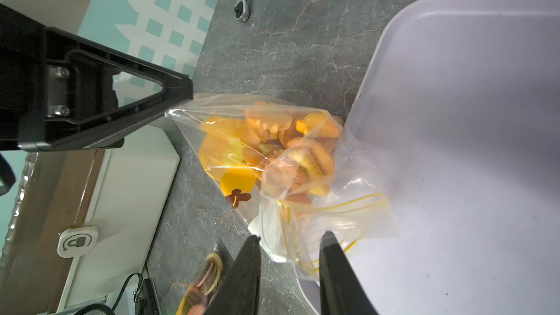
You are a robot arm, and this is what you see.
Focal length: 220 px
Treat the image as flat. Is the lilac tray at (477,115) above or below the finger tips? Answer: Above
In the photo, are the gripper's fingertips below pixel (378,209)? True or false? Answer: True
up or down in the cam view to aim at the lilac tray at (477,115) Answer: up
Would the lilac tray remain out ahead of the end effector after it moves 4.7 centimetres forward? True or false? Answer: True
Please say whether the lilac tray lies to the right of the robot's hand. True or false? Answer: True
